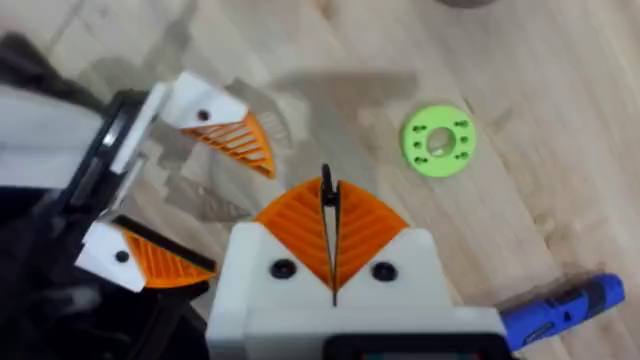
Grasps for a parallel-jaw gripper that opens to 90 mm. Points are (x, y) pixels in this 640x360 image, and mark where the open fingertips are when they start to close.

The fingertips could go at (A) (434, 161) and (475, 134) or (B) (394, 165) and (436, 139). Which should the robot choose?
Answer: B

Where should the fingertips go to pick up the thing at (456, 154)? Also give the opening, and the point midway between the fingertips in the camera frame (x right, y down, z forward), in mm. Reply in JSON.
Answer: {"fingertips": [[416, 178], [435, 139]], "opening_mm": 54, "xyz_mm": [128, -19, 460]}

